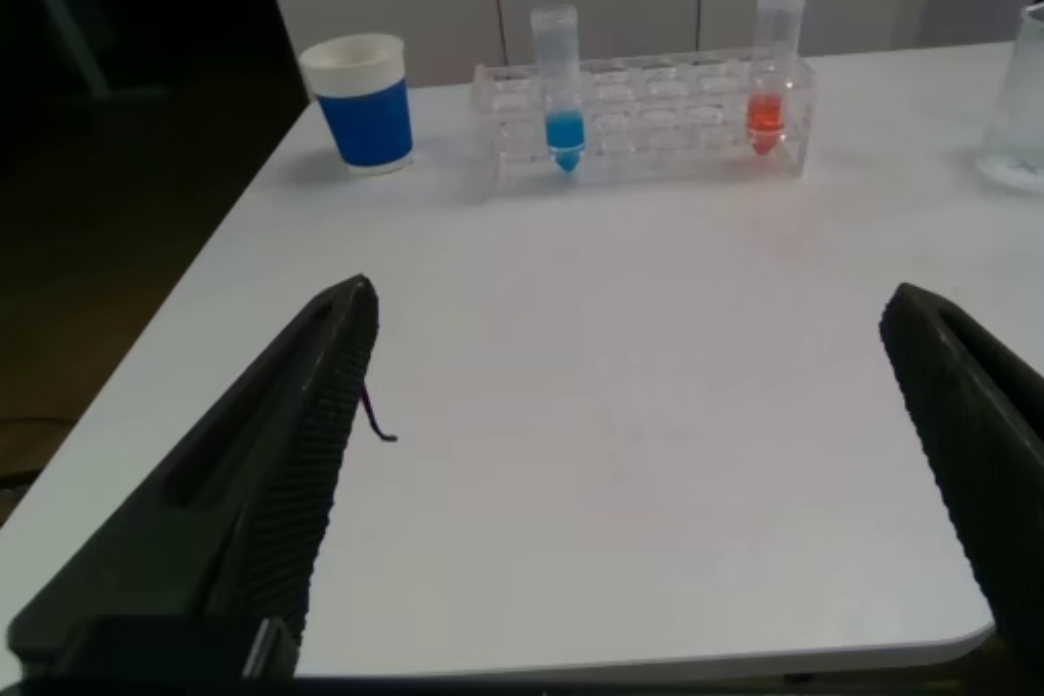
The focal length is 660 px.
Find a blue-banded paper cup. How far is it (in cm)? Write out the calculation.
Position in the image: (355, 70)
Opposite edges: (349, 38), (362, 172)
Apparent size = √((362 − 349)² + (172 − 38)²) = 135 px
True size ≈ 10.4 cm
Depth = focal length × true size / apparent size = 660 × 10.4 / 135 = 50.8 cm
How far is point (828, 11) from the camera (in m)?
1.149
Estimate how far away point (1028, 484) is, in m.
0.077
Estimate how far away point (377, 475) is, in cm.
30.5
